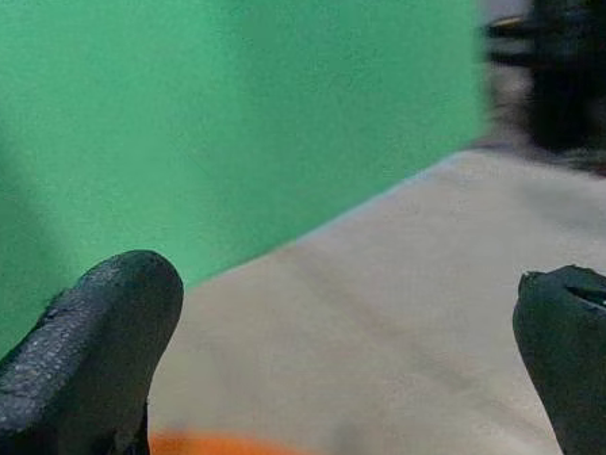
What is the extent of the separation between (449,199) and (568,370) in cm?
36.9

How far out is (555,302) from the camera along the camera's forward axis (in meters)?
0.088

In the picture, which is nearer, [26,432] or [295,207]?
[26,432]

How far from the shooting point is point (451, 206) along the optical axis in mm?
433

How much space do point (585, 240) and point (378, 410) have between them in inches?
7.48

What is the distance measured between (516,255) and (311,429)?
0.184 metres

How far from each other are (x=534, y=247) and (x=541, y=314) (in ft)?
0.976

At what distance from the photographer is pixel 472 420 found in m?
0.256

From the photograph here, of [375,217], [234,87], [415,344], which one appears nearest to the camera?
[415,344]

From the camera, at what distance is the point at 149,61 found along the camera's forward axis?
0.332 metres

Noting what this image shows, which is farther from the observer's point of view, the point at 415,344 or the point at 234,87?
the point at 234,87

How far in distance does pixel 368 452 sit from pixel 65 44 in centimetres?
26.6

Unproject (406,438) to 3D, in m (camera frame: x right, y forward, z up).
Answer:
(0.048, 0.256, -0.099)

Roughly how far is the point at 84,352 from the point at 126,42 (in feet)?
0.963

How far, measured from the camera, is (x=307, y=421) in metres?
0.276

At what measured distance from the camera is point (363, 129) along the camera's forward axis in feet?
1.428

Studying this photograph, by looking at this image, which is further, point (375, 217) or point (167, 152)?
point (375, 217)

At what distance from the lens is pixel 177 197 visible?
36.8cm

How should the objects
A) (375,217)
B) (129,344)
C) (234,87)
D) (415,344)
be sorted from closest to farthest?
(129,344), (415,344), (234,87), (375,217)

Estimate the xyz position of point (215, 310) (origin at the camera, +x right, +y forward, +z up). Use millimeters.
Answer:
(-59, 372, -57)

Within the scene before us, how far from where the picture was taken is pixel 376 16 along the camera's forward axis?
407 mm

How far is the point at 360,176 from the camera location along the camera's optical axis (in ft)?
1.474

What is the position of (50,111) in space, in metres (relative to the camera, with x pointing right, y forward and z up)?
(-0.143, 0.312, 0.065)
